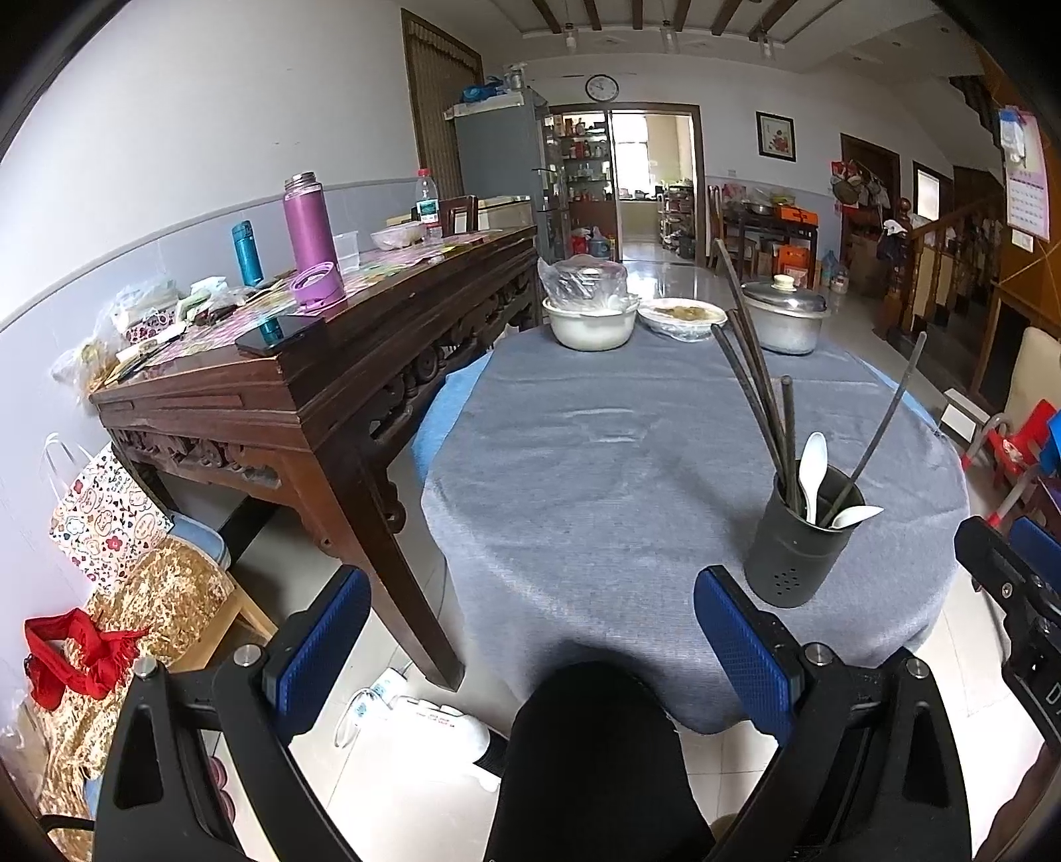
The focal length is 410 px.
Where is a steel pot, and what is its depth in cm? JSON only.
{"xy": [786, 312], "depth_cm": 61.0}
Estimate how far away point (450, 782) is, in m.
0.620
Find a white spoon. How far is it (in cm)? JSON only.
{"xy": [815, 453], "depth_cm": 26.4}
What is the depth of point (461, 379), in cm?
66.1
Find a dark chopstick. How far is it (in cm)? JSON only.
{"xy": [720, 333], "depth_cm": 25.8}
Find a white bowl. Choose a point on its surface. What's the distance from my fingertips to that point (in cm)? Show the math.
Where the fingertips would meet: pixel (529, 561), depth ≈ 13.1 cm
White bowl: pixel (580, 330), depth ≈ 69.9 cm
Ahead = object depth - fingertip depth = 69.9 - 13.1 = 56.8 cm
Right of the fingertips ≈ 9.0 cm
Down from the fingertips ≈ -25.6 cm
Straight-line distance = √(ahead² + right² + down²) = √(56.8² + 9.0² + (-25.6)²) = 62.9 cm
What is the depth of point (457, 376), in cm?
67.0
